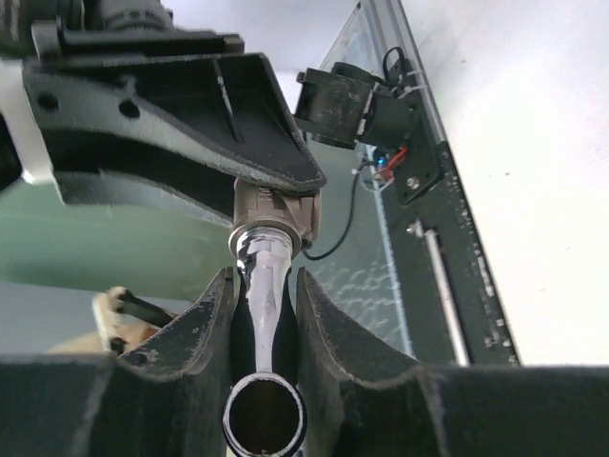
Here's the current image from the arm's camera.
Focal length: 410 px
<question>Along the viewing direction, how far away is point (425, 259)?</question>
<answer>46 centimeters.</answer>
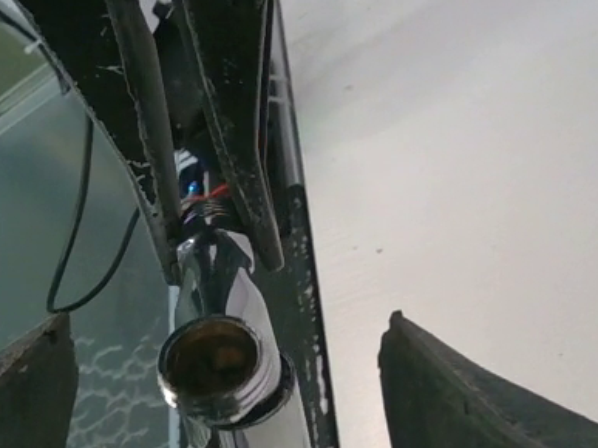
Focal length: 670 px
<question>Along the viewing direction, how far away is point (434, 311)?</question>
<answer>41 centimeters.</answer>
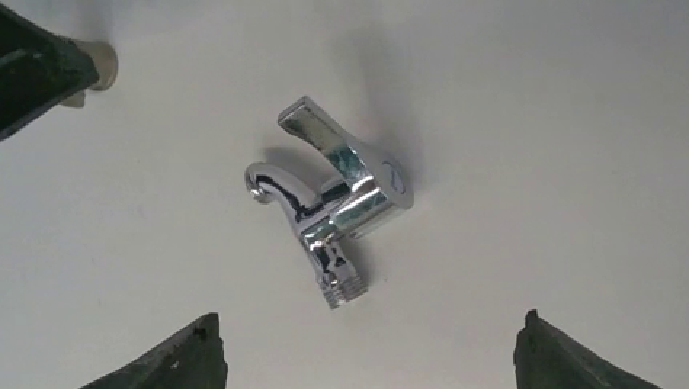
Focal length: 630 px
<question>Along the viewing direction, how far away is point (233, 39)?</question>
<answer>31 centimeters.</answer>
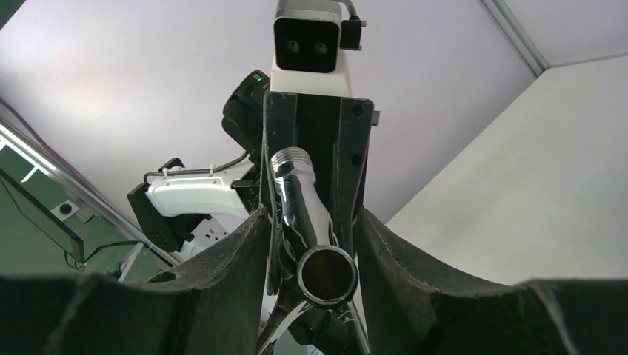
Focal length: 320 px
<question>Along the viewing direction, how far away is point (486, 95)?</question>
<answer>83 centimeters.</answer>
